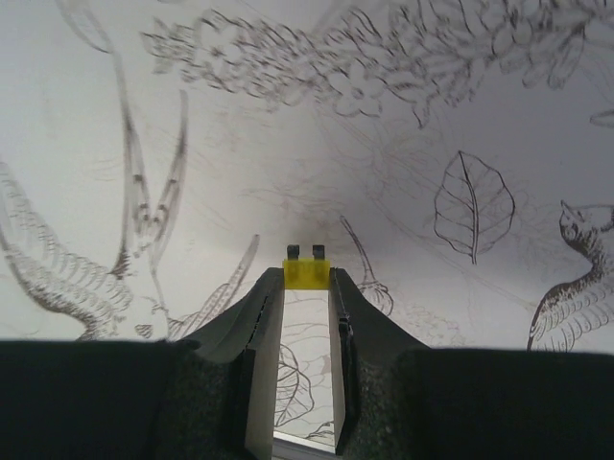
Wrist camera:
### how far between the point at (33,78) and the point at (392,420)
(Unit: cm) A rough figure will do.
16cm

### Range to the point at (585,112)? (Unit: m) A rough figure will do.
0.14m

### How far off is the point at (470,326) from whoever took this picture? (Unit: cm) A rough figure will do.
18cm

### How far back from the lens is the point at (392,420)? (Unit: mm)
45mm

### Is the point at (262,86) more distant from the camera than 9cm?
yes

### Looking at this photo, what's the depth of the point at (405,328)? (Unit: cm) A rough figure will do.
18cm

